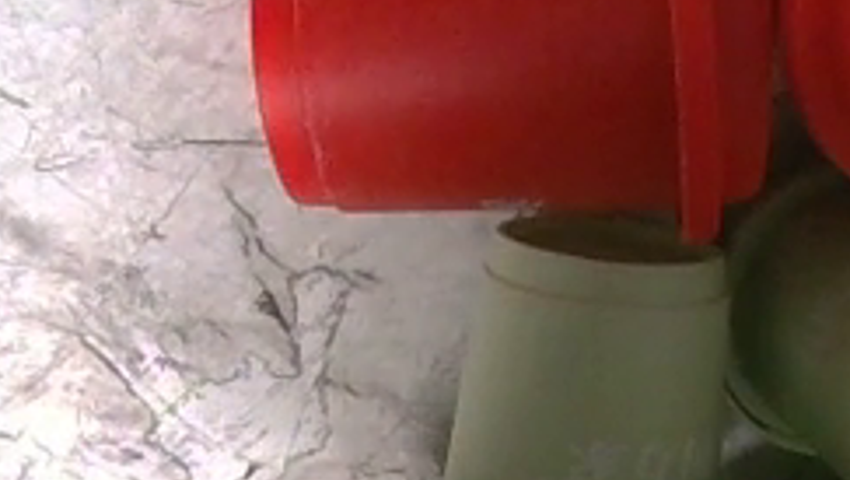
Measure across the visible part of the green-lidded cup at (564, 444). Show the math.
Real span ≈ 2.7 cm
Endpoints: (452, 444), (718, 444)
Span in pixels = 718 - 452 = 266 px
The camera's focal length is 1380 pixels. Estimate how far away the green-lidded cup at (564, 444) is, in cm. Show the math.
Distance = focal length * real span / span in pixels = 1380 * 2.7 / 266 = 14.0 cm
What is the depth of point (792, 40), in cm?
10.7
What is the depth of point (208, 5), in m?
0.134
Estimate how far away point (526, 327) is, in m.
0.132
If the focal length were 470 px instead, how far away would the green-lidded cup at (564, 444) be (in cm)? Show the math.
Distance = focal length * real span / span in pixels = 470 * 2.7 / 266 = 4.8 cm
